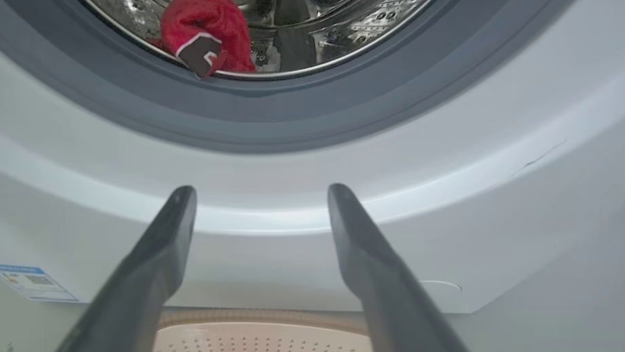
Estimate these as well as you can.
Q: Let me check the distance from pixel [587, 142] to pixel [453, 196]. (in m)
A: around 0.084 metres
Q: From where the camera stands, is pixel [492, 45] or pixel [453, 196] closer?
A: pixel [492, 45]
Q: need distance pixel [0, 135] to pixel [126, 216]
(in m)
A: around 0.105 metres
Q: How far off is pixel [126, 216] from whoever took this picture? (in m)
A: around 0.256 metres
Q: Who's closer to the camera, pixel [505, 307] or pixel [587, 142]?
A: pixel [587, 142]
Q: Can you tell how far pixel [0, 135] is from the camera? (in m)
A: around 0.206 metres
